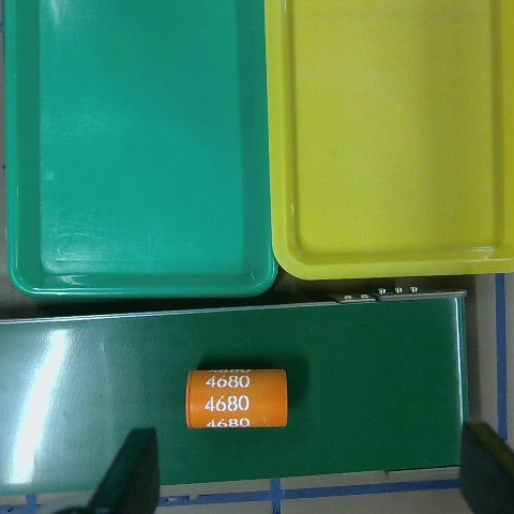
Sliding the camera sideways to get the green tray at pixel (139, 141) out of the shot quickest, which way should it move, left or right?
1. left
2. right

2

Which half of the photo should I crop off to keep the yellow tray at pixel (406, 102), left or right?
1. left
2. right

1

